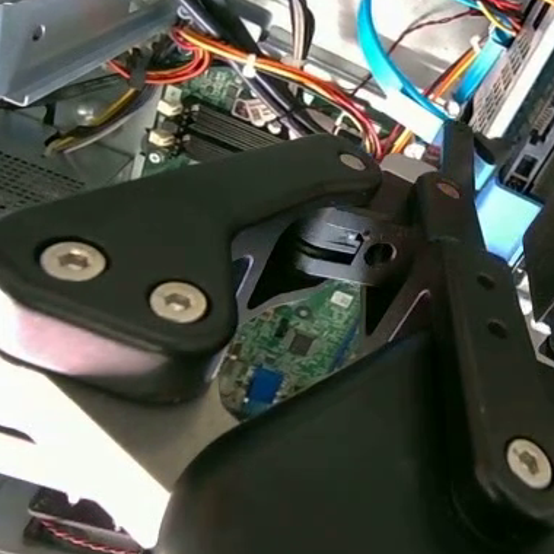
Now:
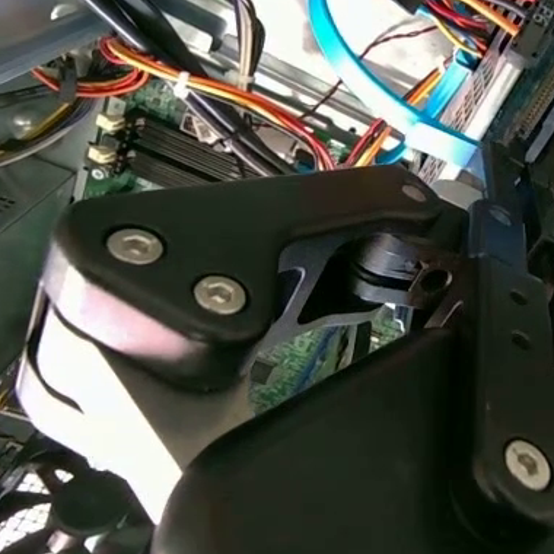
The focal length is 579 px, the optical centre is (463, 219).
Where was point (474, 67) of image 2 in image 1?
[508, 44]
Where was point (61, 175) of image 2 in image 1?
[121, 160]
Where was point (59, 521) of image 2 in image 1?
hidden
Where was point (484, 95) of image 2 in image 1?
[523, 66]
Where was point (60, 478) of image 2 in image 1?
hidden
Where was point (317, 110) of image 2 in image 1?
[355, 94]
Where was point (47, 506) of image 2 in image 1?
hidden
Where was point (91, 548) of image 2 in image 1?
hidden
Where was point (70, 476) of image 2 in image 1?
hidden
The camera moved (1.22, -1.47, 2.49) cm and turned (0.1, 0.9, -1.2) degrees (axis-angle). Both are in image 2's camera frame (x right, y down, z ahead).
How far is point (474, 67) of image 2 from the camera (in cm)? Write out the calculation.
In image 1: (508, 44)
Lens distortion: small
Without the rotation = (508, 44) rotated by (-0.1, -0.9, 1.2) degrees = (502, 46)
Shift in x = 502 - 474 = 28 px
Pixels from centre = 502 - 463 = 39 px
Depth = (focal length × move right - pixels from centre × move ahead) / shift = (579 × 1.22 - 39 × 2.49) / 28 = (706.38 - 97.11) / 28 = 609.27 / 28 = 21.8 cm
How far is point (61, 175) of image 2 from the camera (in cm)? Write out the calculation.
In image 1: (121, 160)
Lens distortion: small
Without the rotation = (121, 160) rotated by (-0.1, -0.9, 1.2) degrees = (110, 153)
Shift in x = 110 - 61 = 49 px
Pixels from centre = 110 - 463 = -353 px
Depth = (focal length × move right - pixels from centre × move ahead) / shift = (579 × 1.22 - (-353) × 2.49) / 49 = (706.38 - (-878.97)) / 49 = 1585.35 / 49 = 32.4 cm
